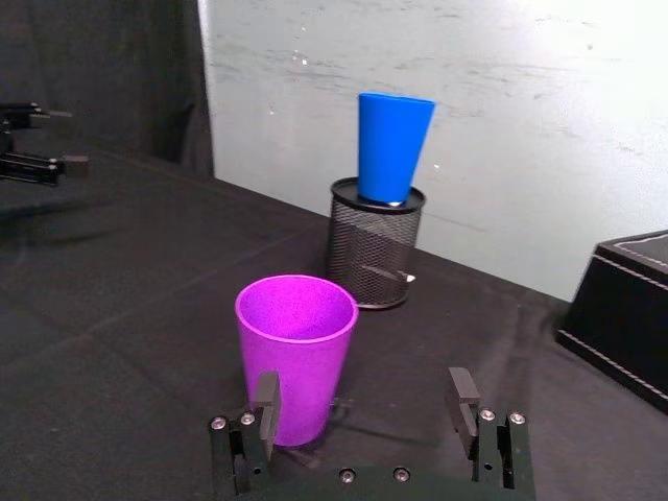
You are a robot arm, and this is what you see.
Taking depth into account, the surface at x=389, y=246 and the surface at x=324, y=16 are 0.628 m apart.
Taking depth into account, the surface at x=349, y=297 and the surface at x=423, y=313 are 0.166 m apart.
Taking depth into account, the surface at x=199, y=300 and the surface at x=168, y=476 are 0.166 m apart.
